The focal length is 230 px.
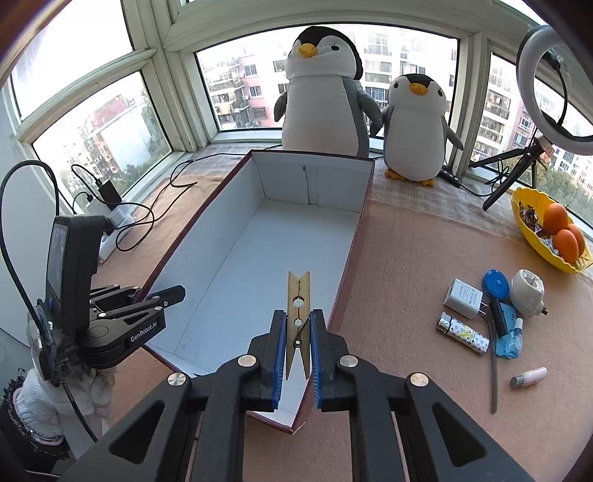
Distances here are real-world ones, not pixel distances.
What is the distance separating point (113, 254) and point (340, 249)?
1.545ft

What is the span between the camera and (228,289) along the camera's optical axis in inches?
11.81

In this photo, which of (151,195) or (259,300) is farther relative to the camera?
(151,195)

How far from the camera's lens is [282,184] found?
363 millimetres

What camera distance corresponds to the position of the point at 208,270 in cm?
29.8

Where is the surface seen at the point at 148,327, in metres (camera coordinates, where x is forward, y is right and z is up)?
(0.141, -0.113, -0.053)

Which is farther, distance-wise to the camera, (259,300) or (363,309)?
(259,300)

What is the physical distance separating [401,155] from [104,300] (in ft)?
1.601

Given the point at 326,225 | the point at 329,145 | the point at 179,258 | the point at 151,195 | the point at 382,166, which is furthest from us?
the point at 151,195

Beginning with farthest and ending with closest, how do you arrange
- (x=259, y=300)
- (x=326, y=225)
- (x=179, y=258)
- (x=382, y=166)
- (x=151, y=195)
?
1. (x=151, y=195)
2. (x=382, y=166)
3. (x=326, y=225)
4. (x=259, y=300)
5. (x=179, y=258)

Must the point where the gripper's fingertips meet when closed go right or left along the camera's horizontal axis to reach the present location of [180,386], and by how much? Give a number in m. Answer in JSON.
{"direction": "left", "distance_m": 0.040}

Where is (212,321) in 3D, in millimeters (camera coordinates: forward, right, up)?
(274, -109, -83)

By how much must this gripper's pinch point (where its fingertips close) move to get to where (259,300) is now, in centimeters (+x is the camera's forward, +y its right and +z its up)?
(15.7, -4.9, -1.8)

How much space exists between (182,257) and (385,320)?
0.819ft

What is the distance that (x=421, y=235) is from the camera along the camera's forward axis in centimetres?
31.5

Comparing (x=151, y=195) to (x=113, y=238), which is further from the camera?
(x=151, y=195)

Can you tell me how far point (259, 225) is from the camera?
0.364 meters

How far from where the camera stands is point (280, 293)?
0.947 feet

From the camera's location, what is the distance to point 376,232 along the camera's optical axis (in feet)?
1.080

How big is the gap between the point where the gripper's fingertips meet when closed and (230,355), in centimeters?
16.3

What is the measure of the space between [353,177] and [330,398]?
298mm

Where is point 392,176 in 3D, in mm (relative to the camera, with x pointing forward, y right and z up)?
(405, 189, 159)

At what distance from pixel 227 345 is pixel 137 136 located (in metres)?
0.608

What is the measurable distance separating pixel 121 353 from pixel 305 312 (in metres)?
0.131

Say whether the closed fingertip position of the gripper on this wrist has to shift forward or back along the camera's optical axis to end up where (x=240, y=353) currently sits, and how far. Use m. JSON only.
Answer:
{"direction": "forward", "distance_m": 0.118}

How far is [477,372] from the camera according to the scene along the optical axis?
18.6 cm

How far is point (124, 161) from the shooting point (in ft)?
1.478
